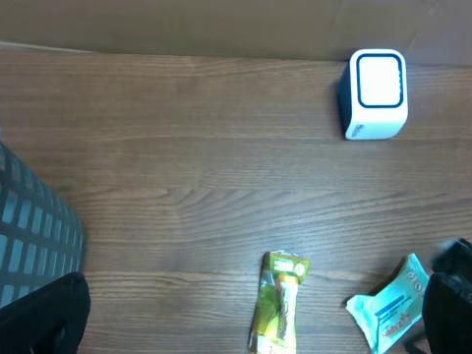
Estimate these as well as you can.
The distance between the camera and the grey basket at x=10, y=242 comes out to 25.9 cm.
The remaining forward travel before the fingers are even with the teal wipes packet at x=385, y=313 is 23.8 cm.
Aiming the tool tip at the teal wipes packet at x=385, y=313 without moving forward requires 18.3 cm to the right and 28.4 cm down.
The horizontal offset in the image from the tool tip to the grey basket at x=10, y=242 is 19.8 cm to the left.
